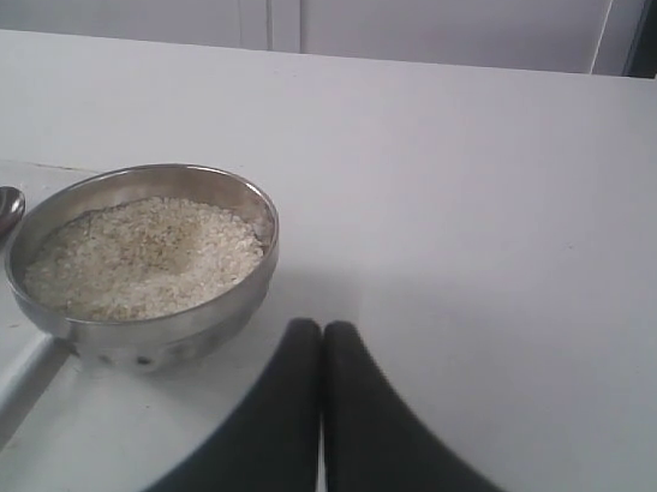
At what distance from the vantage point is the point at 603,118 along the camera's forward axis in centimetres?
61.7

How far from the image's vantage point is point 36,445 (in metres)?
0.30

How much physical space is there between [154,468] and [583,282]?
0.970 feet

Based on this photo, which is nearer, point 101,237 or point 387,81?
point 101,237

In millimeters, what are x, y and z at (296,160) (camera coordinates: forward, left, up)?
(541, 30, 79)

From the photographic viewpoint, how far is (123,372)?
340 mm

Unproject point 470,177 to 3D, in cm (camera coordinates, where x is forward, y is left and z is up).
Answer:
(52.2, -12.5, 6.1)

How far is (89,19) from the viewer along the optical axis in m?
1.02

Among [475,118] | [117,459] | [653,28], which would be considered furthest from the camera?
[653,28]

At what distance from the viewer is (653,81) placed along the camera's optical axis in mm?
693

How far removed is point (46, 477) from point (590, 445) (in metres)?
0.27

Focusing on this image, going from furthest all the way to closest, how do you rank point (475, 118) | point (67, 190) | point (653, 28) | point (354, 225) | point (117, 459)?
point (653, 28), point (475, 118), point (354, 225), point (67, 190), point (117, 459)

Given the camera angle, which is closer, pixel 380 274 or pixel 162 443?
pixel 162 443

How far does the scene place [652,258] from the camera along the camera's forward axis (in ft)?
1.43

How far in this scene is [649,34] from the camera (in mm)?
959

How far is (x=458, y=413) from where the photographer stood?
12.81 inches

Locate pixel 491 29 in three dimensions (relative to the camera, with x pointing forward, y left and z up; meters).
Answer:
(0.977, -0.273, 0.363)

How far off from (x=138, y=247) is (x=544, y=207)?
319 mm

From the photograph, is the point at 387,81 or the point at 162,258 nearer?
the point at 162,258

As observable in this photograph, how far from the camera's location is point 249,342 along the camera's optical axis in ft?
1.18

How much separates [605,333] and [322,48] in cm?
78.2

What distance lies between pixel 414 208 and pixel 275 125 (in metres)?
0.20

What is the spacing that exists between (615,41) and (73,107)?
0.85 m
